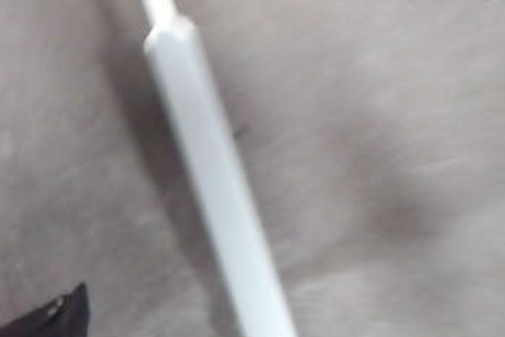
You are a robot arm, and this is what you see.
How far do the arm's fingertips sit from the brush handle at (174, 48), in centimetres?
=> 17 centimetres
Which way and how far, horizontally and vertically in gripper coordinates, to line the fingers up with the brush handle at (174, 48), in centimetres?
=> 6 centimetres to the left, then 3 centimetres up
